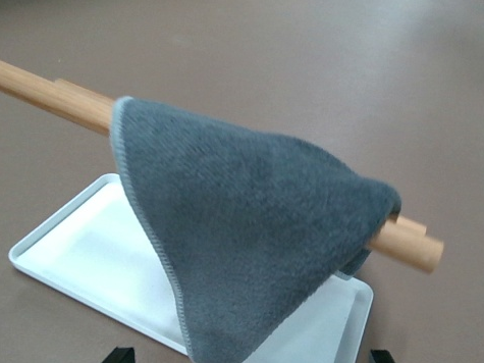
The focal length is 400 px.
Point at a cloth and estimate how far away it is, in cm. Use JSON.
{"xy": [251, 216], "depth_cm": 17.1}
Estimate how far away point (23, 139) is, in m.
0.360
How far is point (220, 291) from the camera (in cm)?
18.8
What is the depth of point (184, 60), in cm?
51.8
